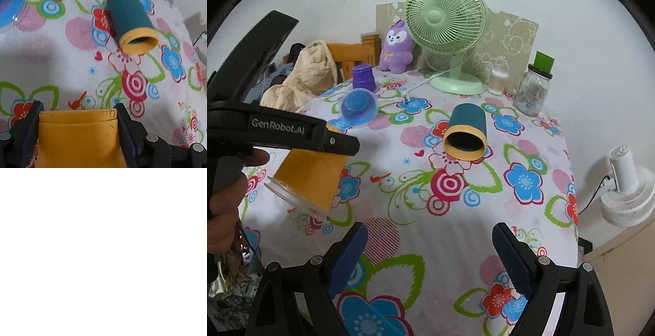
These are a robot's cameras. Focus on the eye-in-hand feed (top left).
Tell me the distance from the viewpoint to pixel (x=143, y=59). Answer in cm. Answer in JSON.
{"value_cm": 28.6}
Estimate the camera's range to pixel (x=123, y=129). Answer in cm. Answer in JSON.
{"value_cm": 9.6}
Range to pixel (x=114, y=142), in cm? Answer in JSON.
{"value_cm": 9.7}
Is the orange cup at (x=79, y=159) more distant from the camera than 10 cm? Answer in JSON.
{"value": false}
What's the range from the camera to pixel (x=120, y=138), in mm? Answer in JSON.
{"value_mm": 102}
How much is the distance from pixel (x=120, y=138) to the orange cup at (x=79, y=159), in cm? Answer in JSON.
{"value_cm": 3.0}
